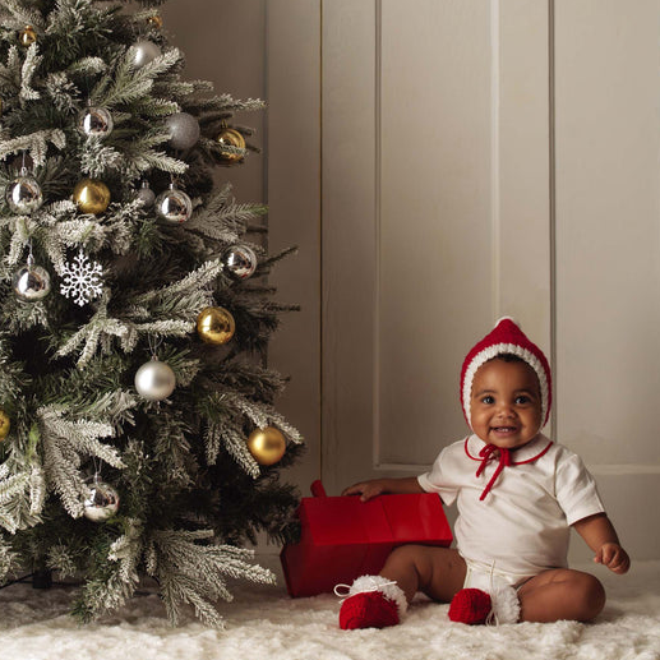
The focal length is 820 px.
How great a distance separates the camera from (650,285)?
1895mm

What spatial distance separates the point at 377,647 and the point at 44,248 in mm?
781

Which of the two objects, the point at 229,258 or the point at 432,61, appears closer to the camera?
the point at 229,258

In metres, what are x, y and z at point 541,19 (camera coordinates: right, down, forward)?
(0.48, -0.70, 1.87)

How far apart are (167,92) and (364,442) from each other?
0.90 m

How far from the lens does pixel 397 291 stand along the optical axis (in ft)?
6.24

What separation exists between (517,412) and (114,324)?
2.34 ft

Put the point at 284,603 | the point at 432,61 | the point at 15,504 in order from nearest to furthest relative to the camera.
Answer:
the point at 15,504
the point at 284,603
the point at 432,61

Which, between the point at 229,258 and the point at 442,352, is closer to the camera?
the point at 229,258

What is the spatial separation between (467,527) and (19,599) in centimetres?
81

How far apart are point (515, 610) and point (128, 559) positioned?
2.08 feet

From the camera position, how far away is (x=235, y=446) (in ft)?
4.36

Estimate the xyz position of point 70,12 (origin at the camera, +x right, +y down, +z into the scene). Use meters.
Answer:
(-0.42, -0.52, 1.35)

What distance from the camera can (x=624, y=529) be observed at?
74.1 inches

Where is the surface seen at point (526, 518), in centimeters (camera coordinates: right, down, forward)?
(35, 33, 145)

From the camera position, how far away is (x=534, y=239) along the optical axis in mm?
1879

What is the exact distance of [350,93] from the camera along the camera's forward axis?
1.90 meters

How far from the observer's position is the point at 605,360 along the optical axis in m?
1.89

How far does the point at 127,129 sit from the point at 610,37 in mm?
1158

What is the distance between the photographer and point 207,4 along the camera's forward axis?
1.90 meters

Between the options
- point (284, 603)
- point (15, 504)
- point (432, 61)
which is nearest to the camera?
point (15, 504)

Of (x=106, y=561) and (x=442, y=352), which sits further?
(x=442, y=352)

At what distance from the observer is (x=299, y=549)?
1.51 meters
